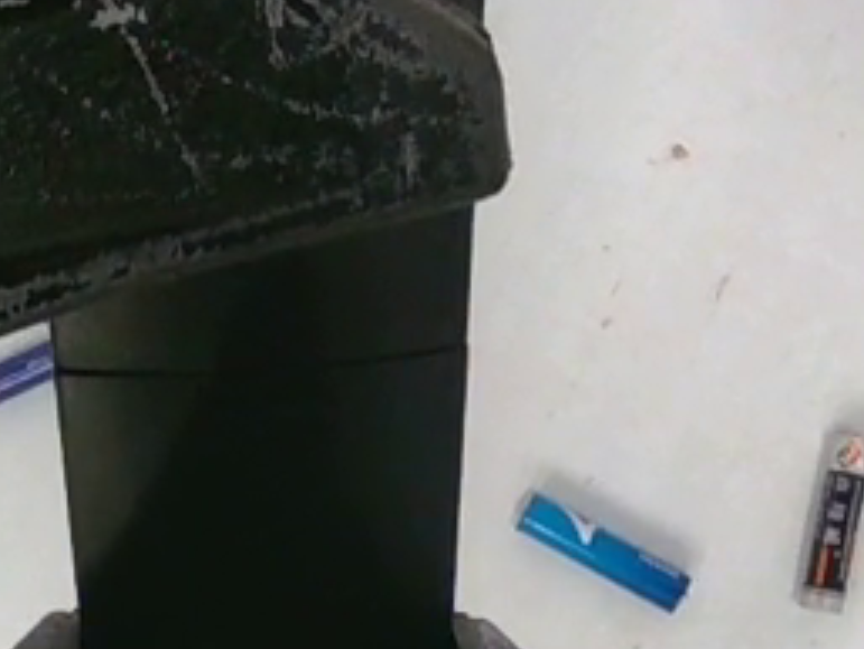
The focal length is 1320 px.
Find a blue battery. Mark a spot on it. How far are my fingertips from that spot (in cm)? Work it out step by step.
Where the fingertips would meet: pixel (272, 648), depth ≈ 14.9 cm
Blue battery: pixel (556, 526), depth ≈ 32.1 cm
Ahead = object depth − fingertip depth = 32.1 − 14.9 = 17.2 cm
Right of the fingertips ≈ 6.8 cm
Down from the fingertips ≈ -1.0 cm
Straight-line distance = √(ahead² + right² + down²) = √(17.2² + 6.8² + (-1.0)²) = 18.5 cm
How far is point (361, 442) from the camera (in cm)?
12.6
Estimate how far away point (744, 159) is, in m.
0.329
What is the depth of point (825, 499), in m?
0.312
